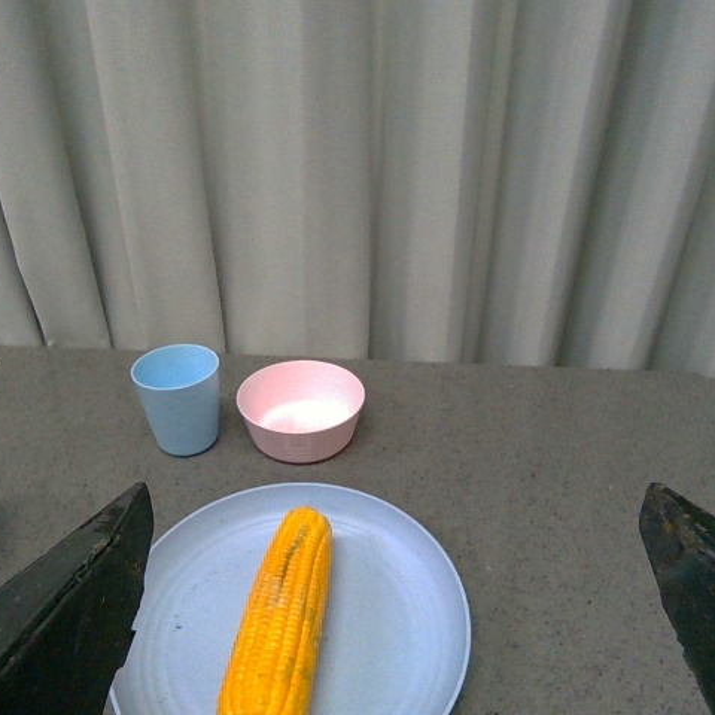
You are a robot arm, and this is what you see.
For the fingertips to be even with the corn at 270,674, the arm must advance 11.3 cm.
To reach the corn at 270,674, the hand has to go left.
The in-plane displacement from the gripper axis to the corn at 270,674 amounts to 4.3 cm to the left and 22.9 cm down.
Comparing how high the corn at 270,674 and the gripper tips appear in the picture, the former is lower.
